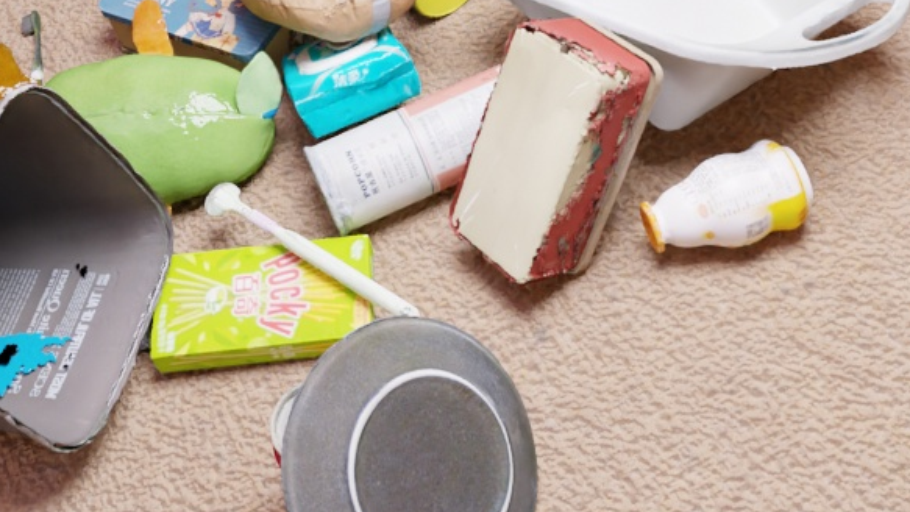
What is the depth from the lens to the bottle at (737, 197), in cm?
96.2
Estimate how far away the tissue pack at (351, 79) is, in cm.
109.0
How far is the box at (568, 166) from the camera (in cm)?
95.0
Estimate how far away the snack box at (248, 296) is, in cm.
101.3
